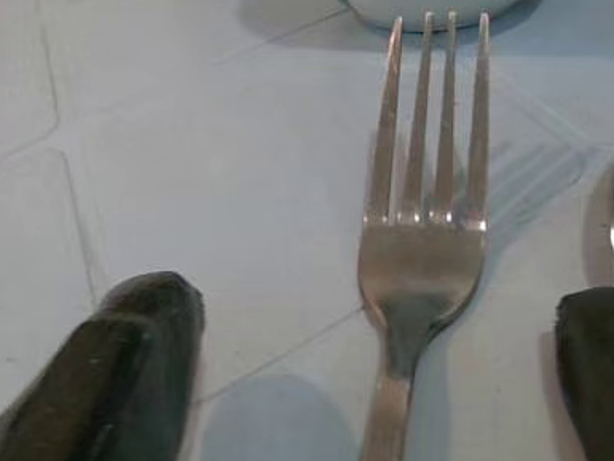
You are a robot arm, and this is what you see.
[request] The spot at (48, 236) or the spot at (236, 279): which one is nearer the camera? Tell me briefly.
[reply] Pretty sure it's the spot at (236, 279).
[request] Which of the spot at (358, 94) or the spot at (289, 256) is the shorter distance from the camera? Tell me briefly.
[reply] The spot at (289, 256), I think.
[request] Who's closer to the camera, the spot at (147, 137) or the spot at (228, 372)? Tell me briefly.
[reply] The spot at (228, 372) is nearer.
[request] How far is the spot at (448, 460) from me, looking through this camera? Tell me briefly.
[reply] I'd estimate 95 millimeters.
